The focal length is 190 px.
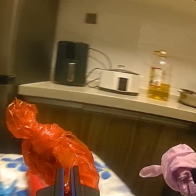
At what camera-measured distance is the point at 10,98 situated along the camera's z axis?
849mm

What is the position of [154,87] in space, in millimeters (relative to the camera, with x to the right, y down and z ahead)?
(388, -78, 1237)

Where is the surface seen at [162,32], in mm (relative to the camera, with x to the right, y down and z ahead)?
(530, -539, 1401)

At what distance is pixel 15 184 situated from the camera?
1.103 ft

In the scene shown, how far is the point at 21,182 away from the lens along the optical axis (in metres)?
0.35

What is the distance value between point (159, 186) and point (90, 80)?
0.86 metres

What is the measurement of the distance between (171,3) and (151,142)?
3.353ft

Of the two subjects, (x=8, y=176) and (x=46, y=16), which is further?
(x=46, y=16)

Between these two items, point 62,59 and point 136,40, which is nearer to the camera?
point 62,59

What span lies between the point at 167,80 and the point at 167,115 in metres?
0.43

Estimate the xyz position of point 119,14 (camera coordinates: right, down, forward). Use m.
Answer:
(0.193, -0.672, 1.402)

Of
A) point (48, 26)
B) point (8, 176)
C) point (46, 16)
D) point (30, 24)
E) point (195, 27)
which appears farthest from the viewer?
point (195, 27)

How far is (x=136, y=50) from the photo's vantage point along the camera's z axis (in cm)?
142.4

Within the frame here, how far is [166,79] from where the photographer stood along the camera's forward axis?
1.24m

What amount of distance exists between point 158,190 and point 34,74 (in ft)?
3.38

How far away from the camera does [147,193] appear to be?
3.204 feet

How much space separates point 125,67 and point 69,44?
18.67 inches

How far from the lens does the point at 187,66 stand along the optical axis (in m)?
1.42

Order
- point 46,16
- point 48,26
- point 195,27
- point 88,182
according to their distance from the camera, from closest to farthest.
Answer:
1. point 88,182
2. point 46,16
3. point 48,26
4. point 195,27

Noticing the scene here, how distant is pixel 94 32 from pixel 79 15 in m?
0.20

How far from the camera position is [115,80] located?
3.733 ft

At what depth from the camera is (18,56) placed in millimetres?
868

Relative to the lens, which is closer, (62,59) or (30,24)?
(30,24)
